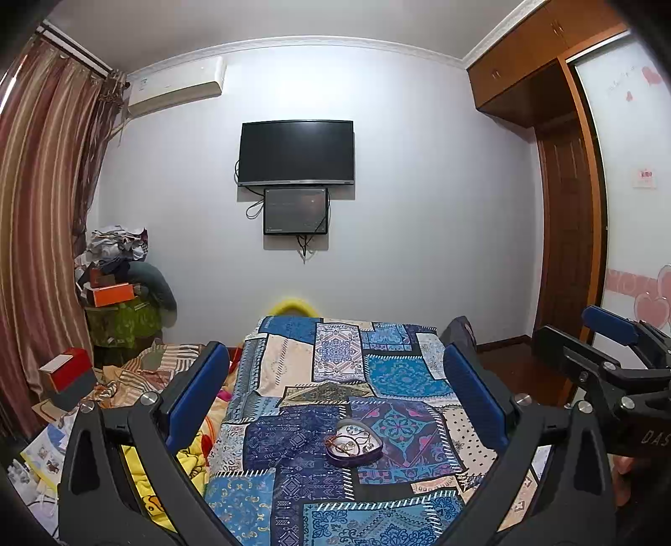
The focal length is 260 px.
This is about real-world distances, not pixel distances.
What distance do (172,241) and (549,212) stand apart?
299.6 cm

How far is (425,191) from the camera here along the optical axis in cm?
165.5

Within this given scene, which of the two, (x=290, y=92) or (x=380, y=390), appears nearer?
(x=380, y=390)

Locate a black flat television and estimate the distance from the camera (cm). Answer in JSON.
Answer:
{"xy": [296, 152], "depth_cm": 147.1}

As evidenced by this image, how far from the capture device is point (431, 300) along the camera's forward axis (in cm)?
176.9

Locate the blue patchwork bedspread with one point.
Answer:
[319, 496]

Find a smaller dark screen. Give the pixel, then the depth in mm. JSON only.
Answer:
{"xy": [296, 211], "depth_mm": 1518}

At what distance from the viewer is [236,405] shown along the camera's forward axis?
53.5 cm

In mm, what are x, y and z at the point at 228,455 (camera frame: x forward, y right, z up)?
(374, -210, -359)

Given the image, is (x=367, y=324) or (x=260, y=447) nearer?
(x=260, y=447)

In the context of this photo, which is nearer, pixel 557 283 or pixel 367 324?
pixel 367 324

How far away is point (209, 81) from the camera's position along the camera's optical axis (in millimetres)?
1264

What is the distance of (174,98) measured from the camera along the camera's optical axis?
1.33m

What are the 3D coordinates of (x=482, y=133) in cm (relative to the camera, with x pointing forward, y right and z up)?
(163.8, 119.2, 111.2)

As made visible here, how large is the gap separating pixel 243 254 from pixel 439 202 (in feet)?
4.54

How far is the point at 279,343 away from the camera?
843mm

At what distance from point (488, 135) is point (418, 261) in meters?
1.25

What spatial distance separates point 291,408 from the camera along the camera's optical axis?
496mm

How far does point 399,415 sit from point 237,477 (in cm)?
35.3

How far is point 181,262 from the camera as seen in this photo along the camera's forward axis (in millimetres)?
1553
